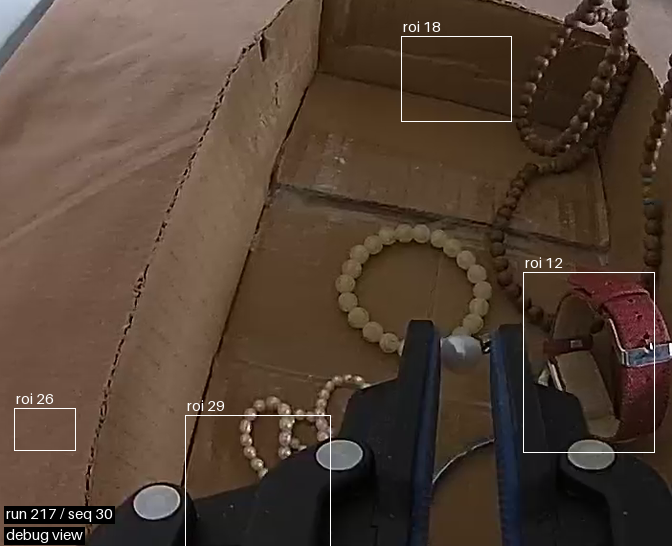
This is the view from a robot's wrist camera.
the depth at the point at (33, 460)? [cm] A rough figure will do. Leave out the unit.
19

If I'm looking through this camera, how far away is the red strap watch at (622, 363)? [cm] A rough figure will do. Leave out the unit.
17

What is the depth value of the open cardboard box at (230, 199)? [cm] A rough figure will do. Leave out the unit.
22

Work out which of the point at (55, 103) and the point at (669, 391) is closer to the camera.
point at (669, 391)

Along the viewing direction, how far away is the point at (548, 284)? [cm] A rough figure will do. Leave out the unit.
24

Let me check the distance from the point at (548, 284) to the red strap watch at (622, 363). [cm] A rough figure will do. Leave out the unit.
8

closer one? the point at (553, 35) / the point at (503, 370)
point at (503, 370)

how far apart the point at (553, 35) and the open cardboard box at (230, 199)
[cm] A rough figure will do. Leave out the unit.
17

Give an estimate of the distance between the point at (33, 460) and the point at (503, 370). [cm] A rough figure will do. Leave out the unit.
18

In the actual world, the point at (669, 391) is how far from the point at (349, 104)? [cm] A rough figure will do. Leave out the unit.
20

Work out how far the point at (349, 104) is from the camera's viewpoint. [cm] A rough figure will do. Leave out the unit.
29

